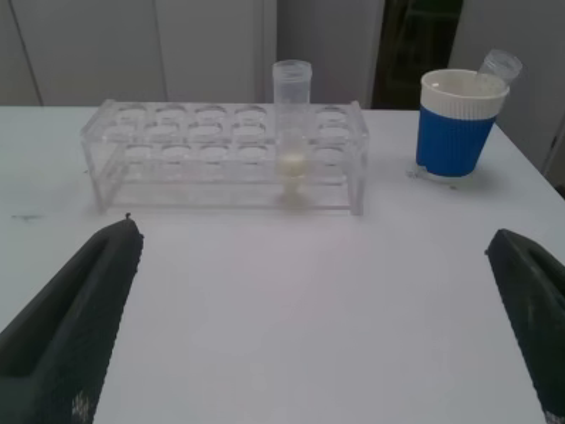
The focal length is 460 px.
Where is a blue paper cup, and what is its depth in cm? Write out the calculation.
Position in the image: (467, 118)
Edges: (458, 178), (466, 70)
Size in the image = sqrt((466 - 458)^2 + (178 - 70)^2) = 108 px
Real size: about 10.3 cm
Distance from the camera = focal length * real size / size in the image = 460 * 10.3 / 108 = 43.9 cm
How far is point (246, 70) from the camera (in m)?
1.07
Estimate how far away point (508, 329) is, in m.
0.31
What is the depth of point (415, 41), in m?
2.68
